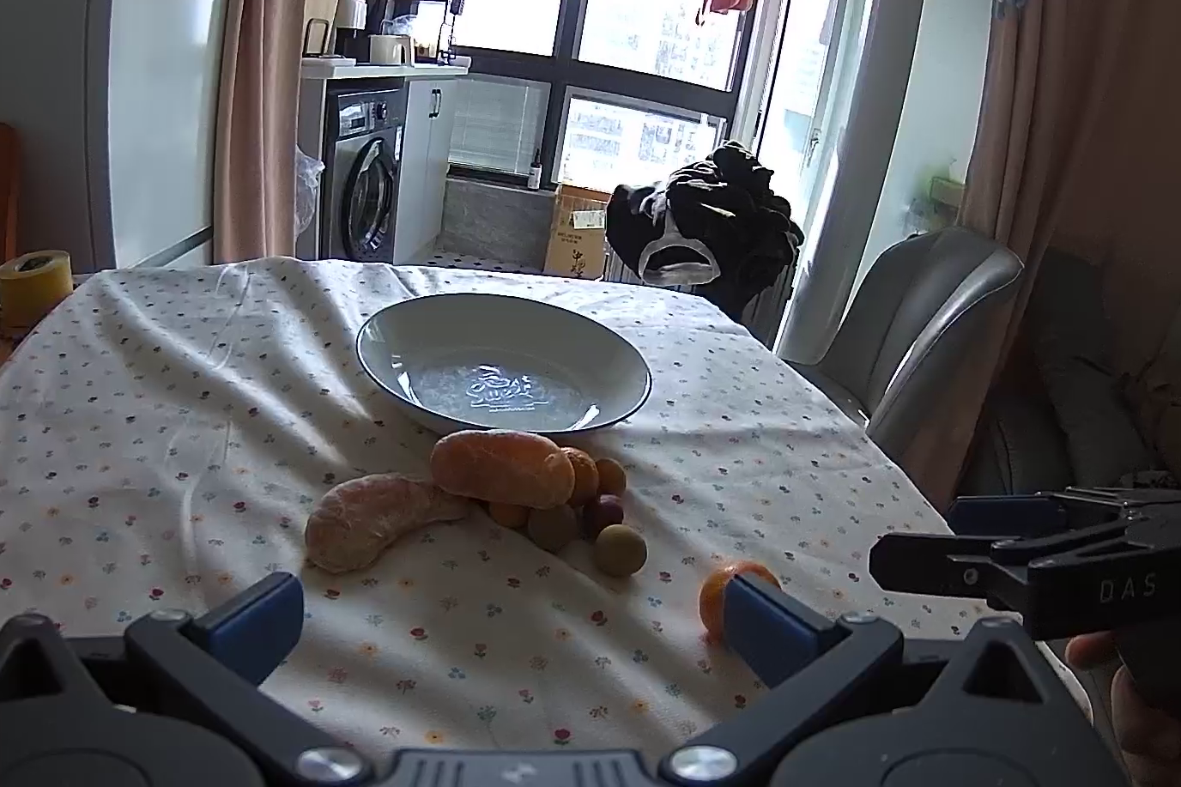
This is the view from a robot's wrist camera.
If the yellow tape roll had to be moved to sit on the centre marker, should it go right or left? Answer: right
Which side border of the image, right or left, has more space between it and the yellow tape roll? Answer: right
